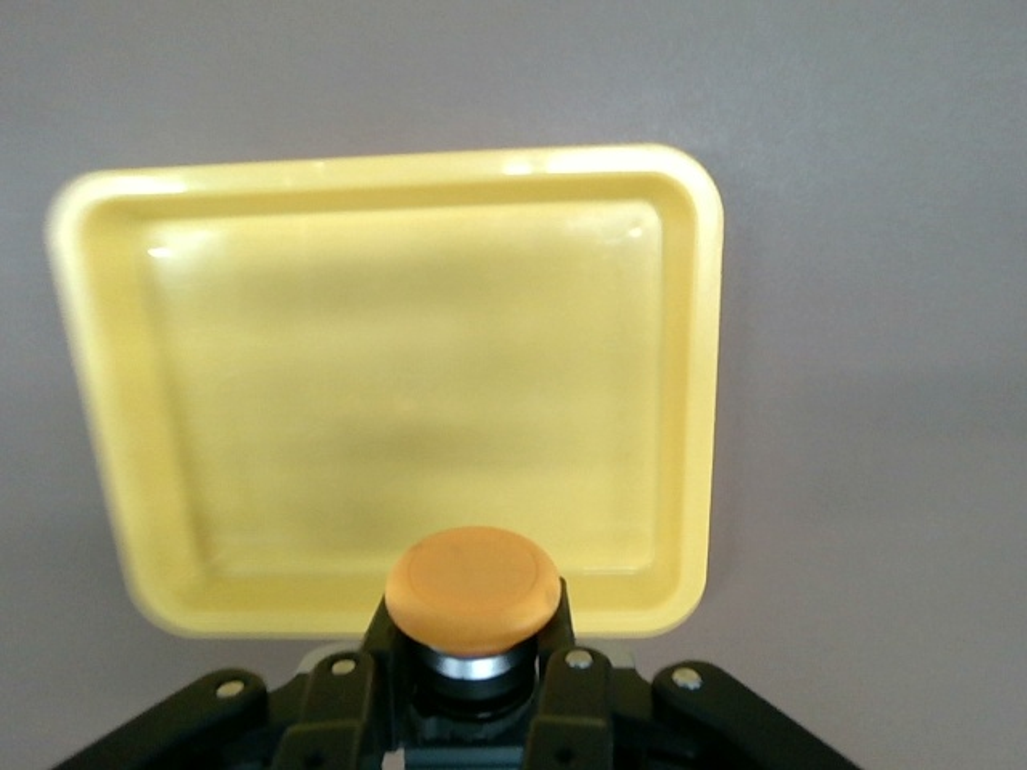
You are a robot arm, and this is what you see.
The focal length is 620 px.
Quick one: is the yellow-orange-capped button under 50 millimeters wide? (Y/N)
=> Y
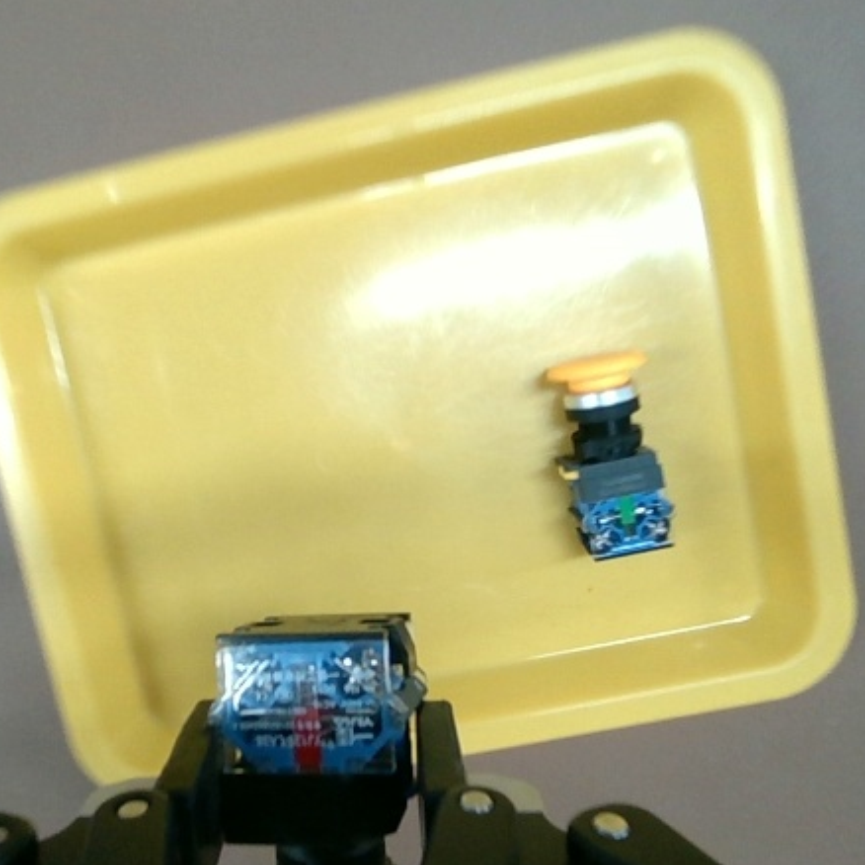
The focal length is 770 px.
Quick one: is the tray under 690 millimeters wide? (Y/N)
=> Y
